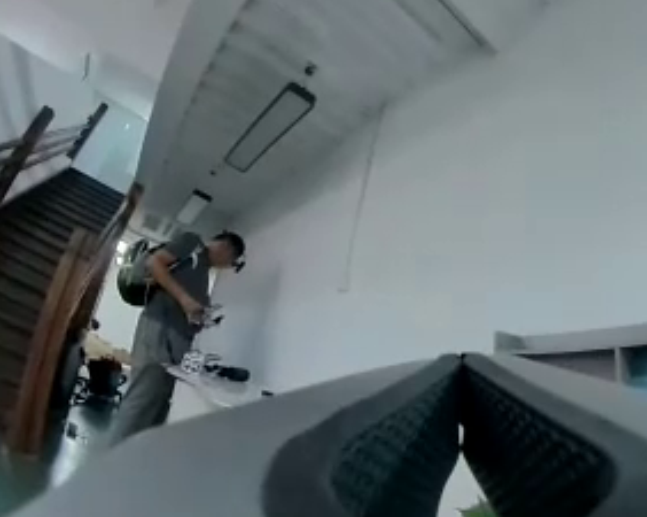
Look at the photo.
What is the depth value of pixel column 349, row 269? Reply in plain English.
6 ft, roughly.

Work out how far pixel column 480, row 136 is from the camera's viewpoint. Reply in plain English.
Its depth is about 4 ft.

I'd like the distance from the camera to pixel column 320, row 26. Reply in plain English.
Maybe 6 ft.

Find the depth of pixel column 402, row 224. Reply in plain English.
The camera is 5 ft from pixel column 402, row 224.

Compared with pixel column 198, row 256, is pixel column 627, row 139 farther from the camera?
no

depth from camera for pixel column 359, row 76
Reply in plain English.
Roughly 7 ft from the viewpoint.

